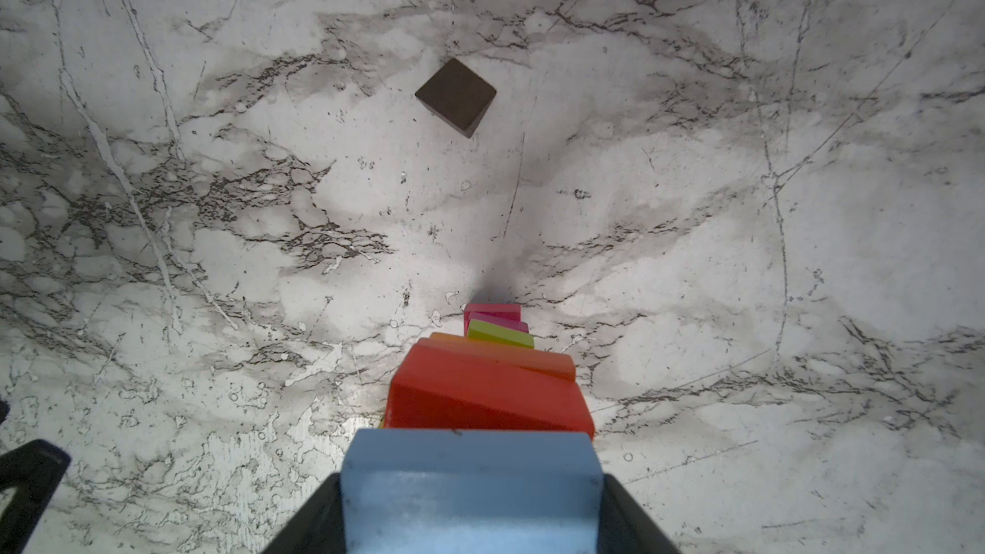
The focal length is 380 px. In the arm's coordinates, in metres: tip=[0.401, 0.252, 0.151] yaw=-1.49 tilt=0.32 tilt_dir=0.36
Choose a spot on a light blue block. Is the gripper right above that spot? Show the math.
Light blue block: at (457, 501)
Going straight down, the gripper lands at: (469, 496)
Error right in the image ≈ -0.003 m
Error up in the image ≈ 0.005 m
Image right, in the arm's axes = (cos(yaw), sin(yaw)) = (cos(-1.49), sin(-1.49)) = (0.081, -0.997)
Image up, in the arm's axes = (-sin(yaw), cos(yaw)) = (0.997, 0.081)
Move = error right · image right + error up · image up = -0.003 · (0.081, -0.997) + 0.005 · (0.997, 0.081) = (0.005, 0.003) m
Target = tip + move = (0.401, 0.252) + (0.005, 0.003) = (0.406, 0.255) m
Distance to move = √(0.005² + 0.003²) = 0.006 m
Lined up (within 0.02 m)? 0.006 < 0.02, so yes
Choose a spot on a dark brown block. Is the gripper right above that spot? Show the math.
Dark brown block: at (457, 94)
Going straight down, the gripper lands at: (469, 496)
Error right in the image ≈ -0.017 m
Error up in the image ≈ 0.121 m
Image right, in the arm's axes = (cos(yaw), sin(yaw)) = (cos(-1.49), sin(-1.49)) = (0.081, -0.997)
Image up, in the arm's axes = (-sin(yaw), cos(yaw)) = (0.997, 0.081)
Move = error right · image right + error up · image up = -0.017 · (0.081, -0.997) + 0.121 · (0.997, 0.081) = (0.119, 0.027) m
Target = tip + move = (0.401, 0.252) + (0.119, 0.027) = (0.520, 0.279) m
Distance to move = √(0.119² + 0.027²) = 0.122 m
Lined up (within 0.02 m)? 0.122 ≥ 0.02, so no
